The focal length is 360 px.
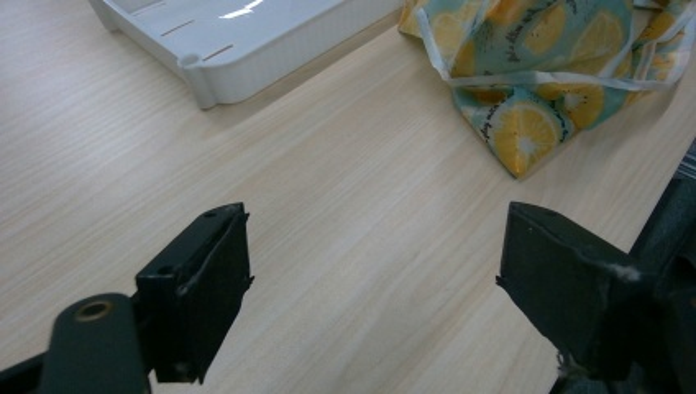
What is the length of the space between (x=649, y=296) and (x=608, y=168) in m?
0.20

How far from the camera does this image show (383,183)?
220mm

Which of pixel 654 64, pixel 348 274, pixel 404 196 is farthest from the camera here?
pixel 654 64

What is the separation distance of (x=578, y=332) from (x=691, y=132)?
0.26 metres

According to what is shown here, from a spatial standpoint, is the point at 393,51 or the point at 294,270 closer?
the point at 294,270

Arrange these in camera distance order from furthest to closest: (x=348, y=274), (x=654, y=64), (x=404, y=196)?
(x=654, y=64)
(x=404, y=196)
(x=348, y=274)

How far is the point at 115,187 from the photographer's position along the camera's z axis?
0.722ft

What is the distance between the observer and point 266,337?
0.547 ft

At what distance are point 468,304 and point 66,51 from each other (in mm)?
384

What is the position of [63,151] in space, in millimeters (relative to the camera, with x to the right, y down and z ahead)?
(-192, -30, 239)

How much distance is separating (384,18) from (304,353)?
0.30 metres

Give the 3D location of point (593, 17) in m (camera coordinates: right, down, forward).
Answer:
(0.147, -0.106, 0.209)

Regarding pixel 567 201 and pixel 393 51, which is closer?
pixel 567 201

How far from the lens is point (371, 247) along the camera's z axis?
19.4cm

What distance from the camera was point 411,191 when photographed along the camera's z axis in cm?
21.6

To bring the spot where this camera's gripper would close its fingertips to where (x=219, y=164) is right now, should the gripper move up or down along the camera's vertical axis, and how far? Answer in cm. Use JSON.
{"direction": "up", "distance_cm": 2.7}

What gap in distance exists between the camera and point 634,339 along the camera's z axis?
0.07 m

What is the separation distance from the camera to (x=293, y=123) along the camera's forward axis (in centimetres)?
25.2

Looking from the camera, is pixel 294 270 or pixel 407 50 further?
pixel 407 50

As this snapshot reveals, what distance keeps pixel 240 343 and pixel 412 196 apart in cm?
12.3

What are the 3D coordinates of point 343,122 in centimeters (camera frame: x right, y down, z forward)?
(-0.2, -5.2, 25.2)

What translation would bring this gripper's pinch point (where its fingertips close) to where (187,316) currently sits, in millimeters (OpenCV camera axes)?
(-40, 16, -46)

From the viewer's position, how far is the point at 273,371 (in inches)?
6.21

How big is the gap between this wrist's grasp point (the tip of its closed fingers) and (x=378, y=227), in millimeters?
90

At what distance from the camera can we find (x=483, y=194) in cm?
21.3

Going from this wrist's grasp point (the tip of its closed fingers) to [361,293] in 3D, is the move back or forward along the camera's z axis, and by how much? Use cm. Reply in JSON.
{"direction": "forward", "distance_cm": 6.6}

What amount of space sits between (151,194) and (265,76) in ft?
0.38
